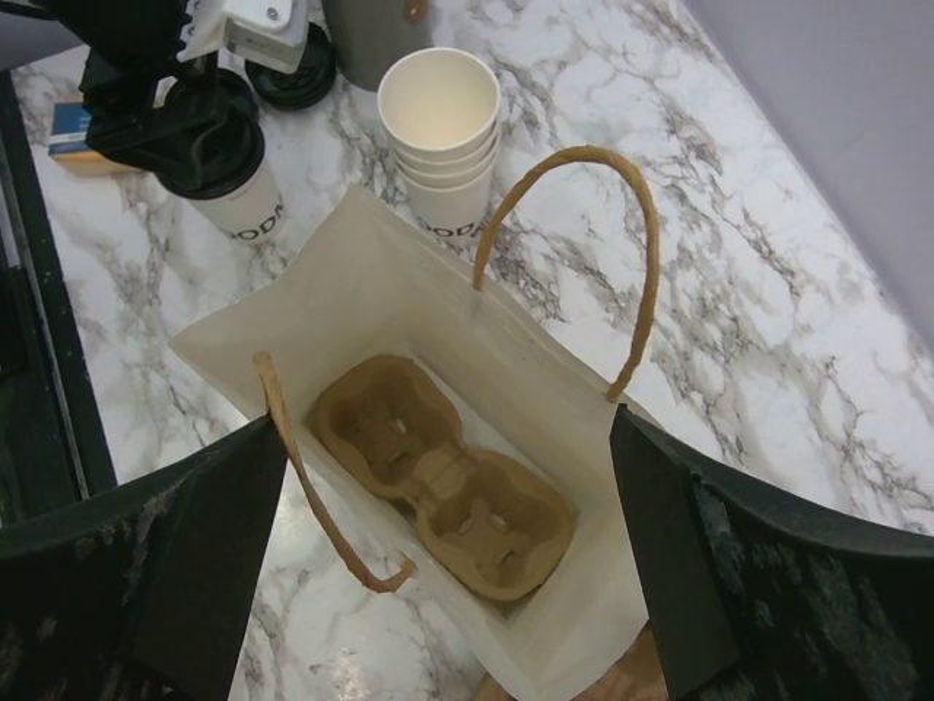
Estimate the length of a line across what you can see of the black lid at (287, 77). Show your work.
Real span: about 8.9 cm
Endpoints: (260, 95), (333, 49)
Span in pixels = sqrt((333 - 260)^2 + (95 - 49)^2) = 86 px
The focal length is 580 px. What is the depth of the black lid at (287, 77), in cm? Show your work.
Distance = focal length * real span / span in pixels = 580 * 8.9 / 86 = 60.0 cm
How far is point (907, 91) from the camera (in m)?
0.45
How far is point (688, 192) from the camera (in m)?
0.57
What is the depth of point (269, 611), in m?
0.46
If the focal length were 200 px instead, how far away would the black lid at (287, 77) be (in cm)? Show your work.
Distance = focal length * real span / span in pixels = 200 * 8.9 / 86 = 20.7 cm
